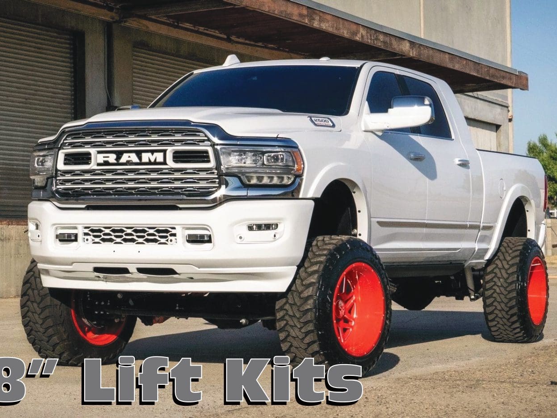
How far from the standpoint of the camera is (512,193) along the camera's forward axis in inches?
343

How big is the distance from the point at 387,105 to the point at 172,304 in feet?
7.63

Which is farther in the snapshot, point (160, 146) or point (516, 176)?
point (516, 176)

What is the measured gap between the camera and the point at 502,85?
24036mm

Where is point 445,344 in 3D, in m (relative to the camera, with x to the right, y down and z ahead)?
(1.39, 1.13, 8.30)

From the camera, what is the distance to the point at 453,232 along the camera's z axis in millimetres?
7786

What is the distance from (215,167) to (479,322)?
18.6 ft

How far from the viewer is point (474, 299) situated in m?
8.72

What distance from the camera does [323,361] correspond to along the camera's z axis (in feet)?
18.8

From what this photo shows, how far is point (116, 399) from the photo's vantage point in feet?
17.9

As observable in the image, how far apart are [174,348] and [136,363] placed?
42.0 inches

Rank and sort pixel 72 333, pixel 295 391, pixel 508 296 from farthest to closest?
pixel 508 296
pixel 72 333
pixel 295 391

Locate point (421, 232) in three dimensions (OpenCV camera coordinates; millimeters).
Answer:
(1048, 169, 7284)

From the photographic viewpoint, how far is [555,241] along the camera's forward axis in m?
43.8

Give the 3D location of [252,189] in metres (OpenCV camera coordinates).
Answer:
(-0.15, -0.11, 5.64)

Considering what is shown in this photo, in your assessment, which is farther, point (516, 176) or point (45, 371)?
point (516, 176)

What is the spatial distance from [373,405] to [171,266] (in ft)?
4.59

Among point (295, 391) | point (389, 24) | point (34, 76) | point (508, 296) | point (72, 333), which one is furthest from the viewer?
point (389, 24)

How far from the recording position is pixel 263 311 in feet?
20.0

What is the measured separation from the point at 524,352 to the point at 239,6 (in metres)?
9.22

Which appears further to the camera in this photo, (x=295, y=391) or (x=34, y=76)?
(x=34, y=76)

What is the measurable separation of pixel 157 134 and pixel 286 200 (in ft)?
2.80

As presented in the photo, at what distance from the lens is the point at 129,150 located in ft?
19.2
